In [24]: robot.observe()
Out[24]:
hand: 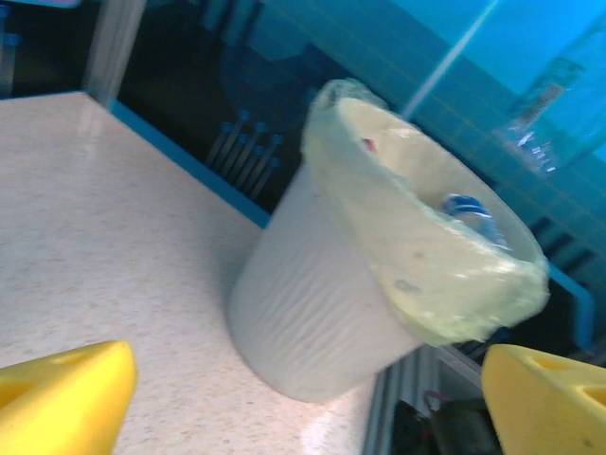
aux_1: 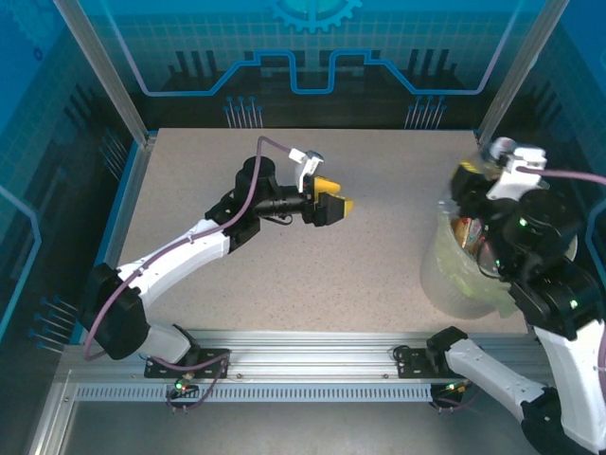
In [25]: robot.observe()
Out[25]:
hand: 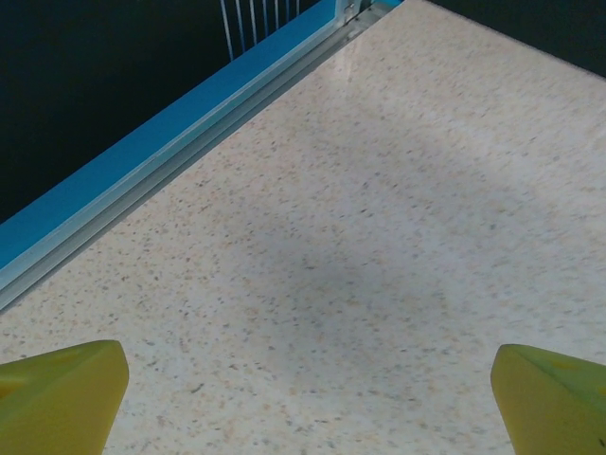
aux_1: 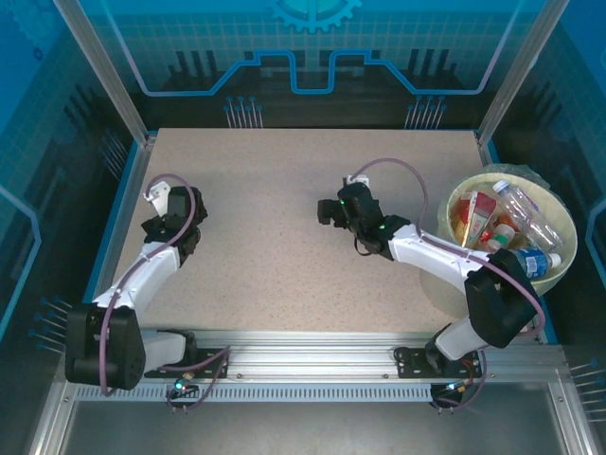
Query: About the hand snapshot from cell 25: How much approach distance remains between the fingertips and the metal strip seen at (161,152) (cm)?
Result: 24.1 cm
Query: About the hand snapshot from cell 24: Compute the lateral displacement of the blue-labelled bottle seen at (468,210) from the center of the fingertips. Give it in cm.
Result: 18.0 cm to the right
